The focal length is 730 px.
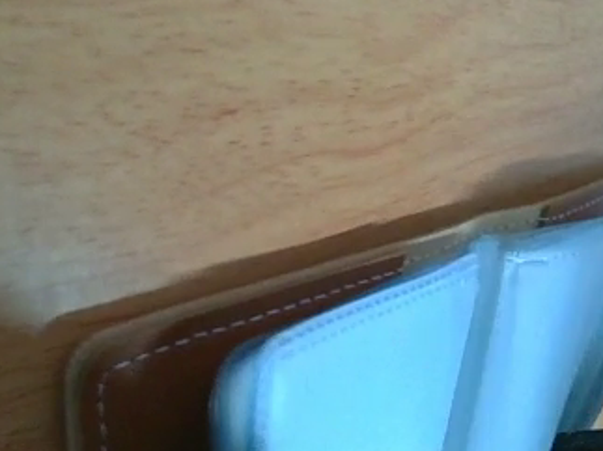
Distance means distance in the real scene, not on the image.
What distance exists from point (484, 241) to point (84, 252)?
0.245ft

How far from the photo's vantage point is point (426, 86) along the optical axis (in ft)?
0.38

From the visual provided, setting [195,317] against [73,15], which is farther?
[195,317]

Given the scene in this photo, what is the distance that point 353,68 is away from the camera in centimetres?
10.2

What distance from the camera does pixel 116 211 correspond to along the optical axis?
7.9 cm

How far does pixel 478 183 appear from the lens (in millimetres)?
137

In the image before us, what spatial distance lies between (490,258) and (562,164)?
45 millimetres

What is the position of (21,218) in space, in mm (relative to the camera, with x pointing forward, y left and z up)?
(71, 28, 1)

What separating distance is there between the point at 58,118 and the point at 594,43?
120mm

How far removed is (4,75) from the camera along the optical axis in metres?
0.07

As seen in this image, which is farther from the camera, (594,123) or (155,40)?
(594,123)

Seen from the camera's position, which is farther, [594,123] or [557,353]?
[594,123]

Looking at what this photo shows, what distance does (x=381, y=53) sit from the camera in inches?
4.16

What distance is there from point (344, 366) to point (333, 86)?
3.9 cm

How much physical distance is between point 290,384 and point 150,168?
34mm

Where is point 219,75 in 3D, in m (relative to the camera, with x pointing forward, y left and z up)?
(0.085, 0.010, 0.017)

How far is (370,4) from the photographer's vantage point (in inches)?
3.98

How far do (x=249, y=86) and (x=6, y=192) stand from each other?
33mm

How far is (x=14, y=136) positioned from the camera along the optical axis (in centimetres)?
6.8

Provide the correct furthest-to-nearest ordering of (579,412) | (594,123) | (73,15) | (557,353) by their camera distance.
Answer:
(579,412), (594,123), (557,353), (73,15)

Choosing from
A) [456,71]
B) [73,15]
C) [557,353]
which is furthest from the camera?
[557,353]

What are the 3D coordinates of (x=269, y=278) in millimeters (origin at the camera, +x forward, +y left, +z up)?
(101, 5, -7)

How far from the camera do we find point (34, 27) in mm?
67
